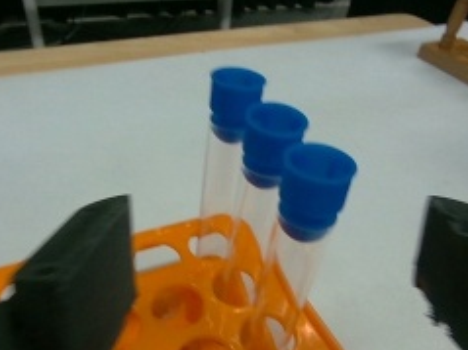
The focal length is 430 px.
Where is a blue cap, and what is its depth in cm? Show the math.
Position in the image: (318, 167)
Edge pixels: (309, 239), (322, 146)
Size in the image = sqrt((322 - 309)**2 + (239 - 146)**2) = 94 px
True size ~ 2.2 cm
Depth = focal length * true size / size in the image = 430 * 2.2 / 94 = 10.1 cm
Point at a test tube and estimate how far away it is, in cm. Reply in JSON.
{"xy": [237, 83], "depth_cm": 12.7}
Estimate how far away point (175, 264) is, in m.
0.159
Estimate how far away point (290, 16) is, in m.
2.361
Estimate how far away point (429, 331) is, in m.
0.206
